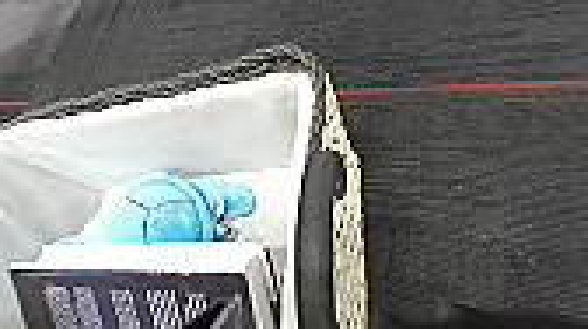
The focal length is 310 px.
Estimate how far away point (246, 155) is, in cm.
32.6
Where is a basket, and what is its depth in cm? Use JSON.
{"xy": [243, 117], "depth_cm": 25.9}
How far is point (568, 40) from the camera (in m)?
0.312
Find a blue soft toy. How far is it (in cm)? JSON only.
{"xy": [169, 208], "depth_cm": 31.8}
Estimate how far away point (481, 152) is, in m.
0.304
